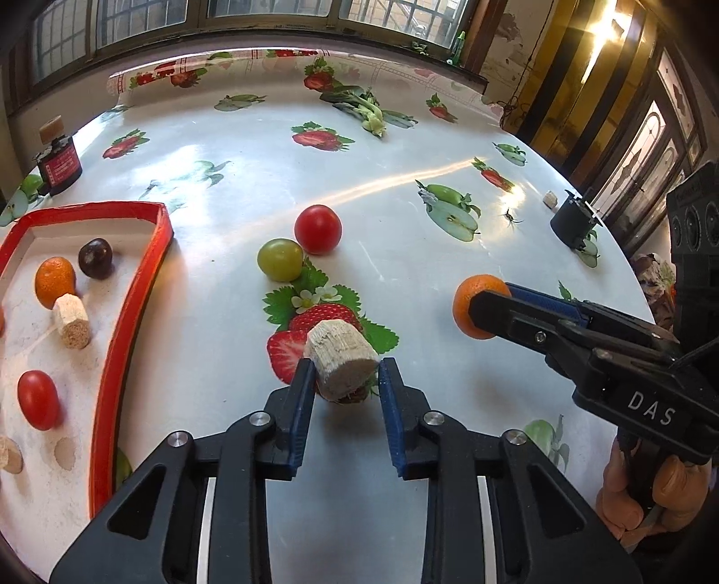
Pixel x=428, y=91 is 4.4 cm above the tabletop.
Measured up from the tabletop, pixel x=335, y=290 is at 0.0 cm.
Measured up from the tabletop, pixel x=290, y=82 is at 1.5 cm.
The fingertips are 1.6 cm off the tabletop.
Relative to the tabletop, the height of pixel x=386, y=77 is 5.1 cm.
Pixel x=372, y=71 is 5.7 cm above the tabletop.
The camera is 14.1 cm above the tabletop.
